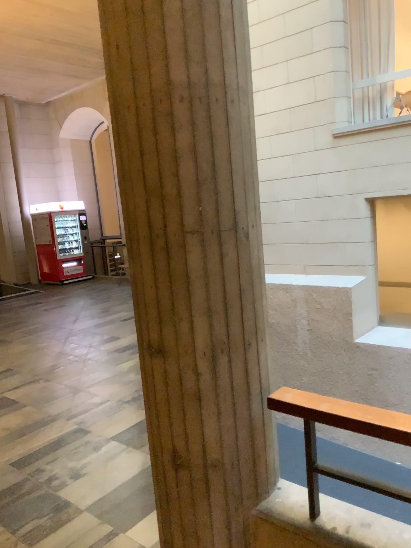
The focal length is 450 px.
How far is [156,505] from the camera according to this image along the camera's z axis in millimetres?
1833

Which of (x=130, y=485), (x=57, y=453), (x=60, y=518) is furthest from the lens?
(x=57, y=453)

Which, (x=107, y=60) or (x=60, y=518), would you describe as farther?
(x=60, y=518)

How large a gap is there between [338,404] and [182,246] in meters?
0.74

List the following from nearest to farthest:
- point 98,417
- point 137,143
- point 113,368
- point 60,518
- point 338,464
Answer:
point 137,143 < point 338,464 < point 60,518 < point 98,417 < point 113,368

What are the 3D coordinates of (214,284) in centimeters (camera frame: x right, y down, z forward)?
(3, 6, 158)

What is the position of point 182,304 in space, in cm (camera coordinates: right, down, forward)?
(-8, 13, 158)

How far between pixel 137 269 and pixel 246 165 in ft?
1.79

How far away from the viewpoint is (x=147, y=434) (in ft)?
5.95

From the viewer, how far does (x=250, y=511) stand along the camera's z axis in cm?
172

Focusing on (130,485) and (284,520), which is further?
(130,485)

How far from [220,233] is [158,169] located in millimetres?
303

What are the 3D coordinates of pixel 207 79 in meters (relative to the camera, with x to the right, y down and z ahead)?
(0.01, -0.62, 1.49)

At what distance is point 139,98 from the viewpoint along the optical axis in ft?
4.99

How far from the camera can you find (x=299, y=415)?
158 cm

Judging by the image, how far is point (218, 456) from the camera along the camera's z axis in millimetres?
1653

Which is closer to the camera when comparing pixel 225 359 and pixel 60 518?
pixel 225 359

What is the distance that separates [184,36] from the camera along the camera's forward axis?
57.6 inches

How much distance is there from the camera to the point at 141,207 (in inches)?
62.6

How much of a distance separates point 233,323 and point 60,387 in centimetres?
321

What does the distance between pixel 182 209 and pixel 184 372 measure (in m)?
0.58

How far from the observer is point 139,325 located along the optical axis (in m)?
1.74

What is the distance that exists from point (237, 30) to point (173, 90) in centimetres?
35
